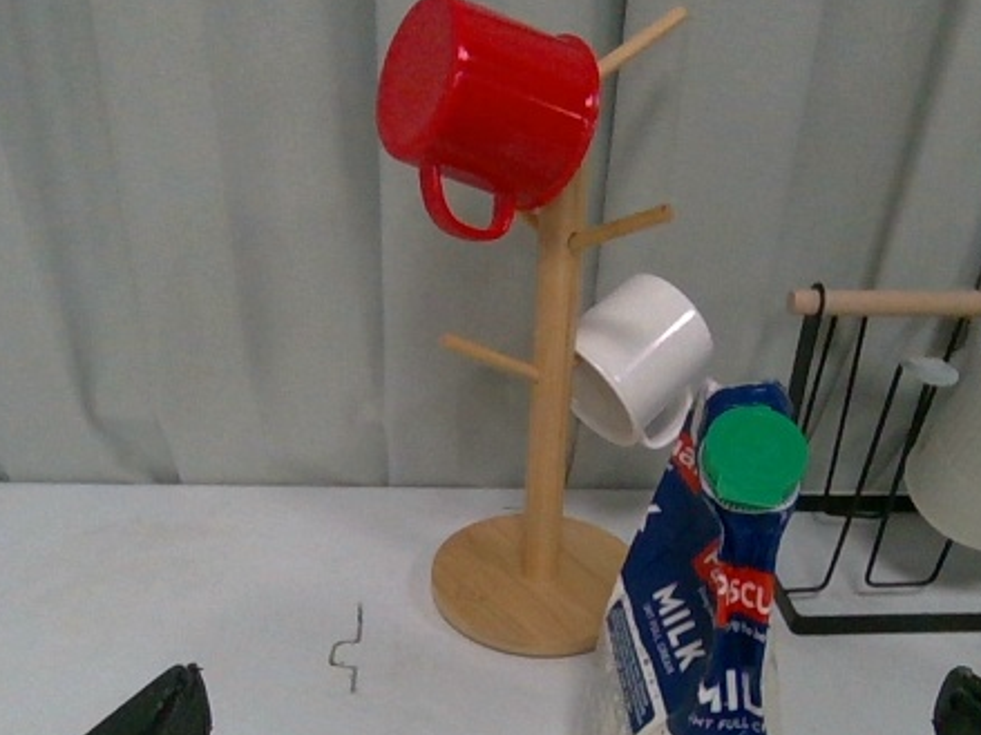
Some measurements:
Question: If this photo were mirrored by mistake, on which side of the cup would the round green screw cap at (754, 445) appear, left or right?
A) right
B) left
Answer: B

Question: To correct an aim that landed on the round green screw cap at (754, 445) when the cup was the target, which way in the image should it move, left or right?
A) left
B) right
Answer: A

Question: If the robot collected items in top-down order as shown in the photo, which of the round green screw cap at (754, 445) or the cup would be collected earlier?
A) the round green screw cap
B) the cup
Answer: B

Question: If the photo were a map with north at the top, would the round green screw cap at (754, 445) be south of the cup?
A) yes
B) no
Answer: A

